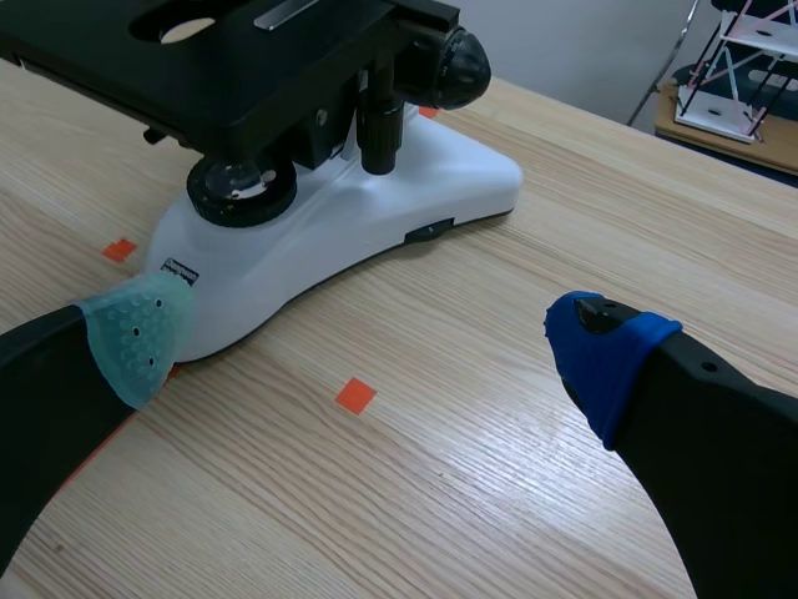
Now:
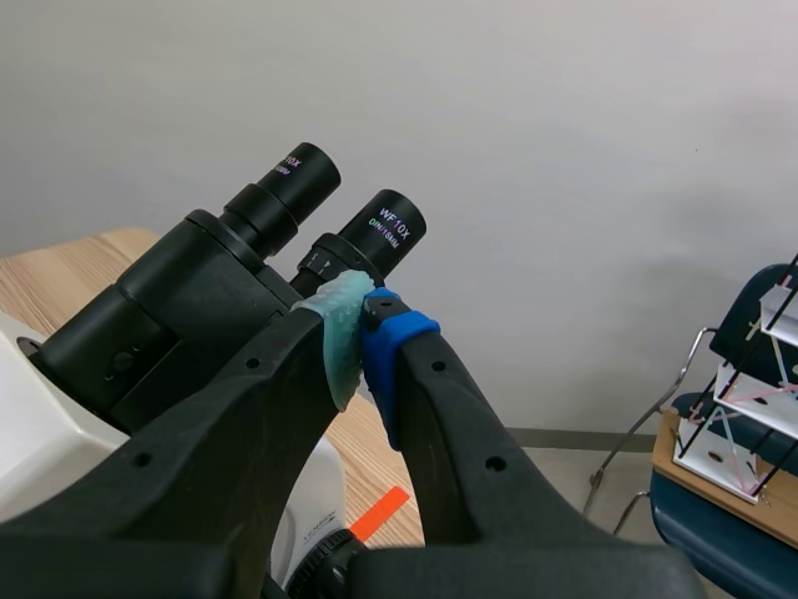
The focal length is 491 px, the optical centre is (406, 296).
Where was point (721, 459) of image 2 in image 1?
[719, 113]
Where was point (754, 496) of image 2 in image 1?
[751, 135]
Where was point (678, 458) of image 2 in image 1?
[680, 116]
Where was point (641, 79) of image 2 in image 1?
out of view
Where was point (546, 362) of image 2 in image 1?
[538, 72]
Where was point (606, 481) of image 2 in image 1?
hidden
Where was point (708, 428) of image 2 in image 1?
[706, 89]
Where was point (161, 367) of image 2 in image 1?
out of view
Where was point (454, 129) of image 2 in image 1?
out of view
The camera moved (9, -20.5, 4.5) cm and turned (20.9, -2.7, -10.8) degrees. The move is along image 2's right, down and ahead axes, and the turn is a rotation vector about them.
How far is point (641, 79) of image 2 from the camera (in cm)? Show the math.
In image 1: out of view, so can't triangulate
Depth ≈ 92.3 cm
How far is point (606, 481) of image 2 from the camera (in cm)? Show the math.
In image 1: hidden, so can't triangulate
Depth ≈ 148.7 cm
